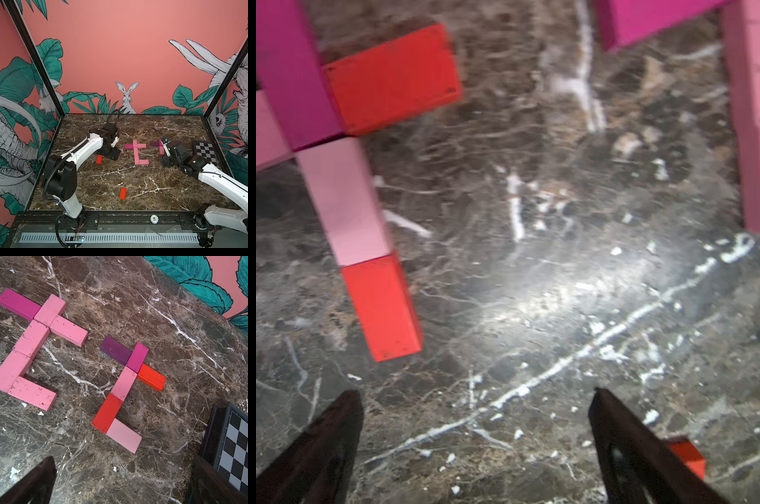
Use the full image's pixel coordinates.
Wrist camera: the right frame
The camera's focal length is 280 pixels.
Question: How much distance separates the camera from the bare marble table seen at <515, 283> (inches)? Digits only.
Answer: 7

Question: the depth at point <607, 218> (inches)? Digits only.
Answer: 7

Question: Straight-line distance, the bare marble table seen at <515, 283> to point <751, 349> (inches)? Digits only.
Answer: 7

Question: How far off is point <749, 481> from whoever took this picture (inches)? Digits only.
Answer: 11

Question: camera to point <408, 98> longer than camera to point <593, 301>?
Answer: No

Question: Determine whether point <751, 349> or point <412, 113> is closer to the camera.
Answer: point <412, 113>

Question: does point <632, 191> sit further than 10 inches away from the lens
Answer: No

